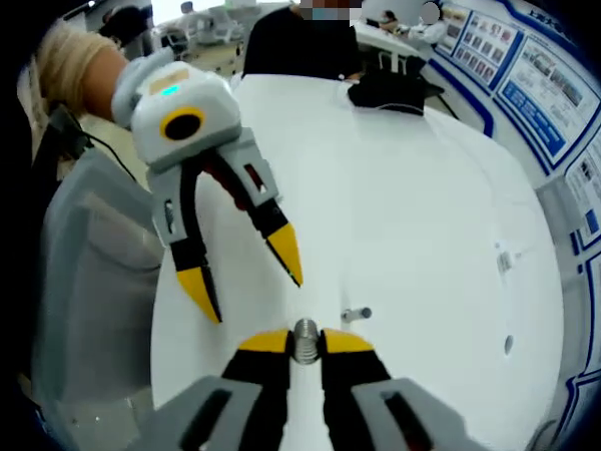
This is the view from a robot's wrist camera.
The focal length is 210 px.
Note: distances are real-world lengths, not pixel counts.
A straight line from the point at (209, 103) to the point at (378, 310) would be 26.5 centimetres long.
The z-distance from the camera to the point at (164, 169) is 13.3 centimetres.
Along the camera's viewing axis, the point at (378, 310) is 23.3 centimetres out.
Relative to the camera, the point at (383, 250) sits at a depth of 27.0 centimetres.
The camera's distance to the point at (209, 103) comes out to 9.7 centimetres.
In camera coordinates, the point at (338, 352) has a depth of 7.7 centimetres.
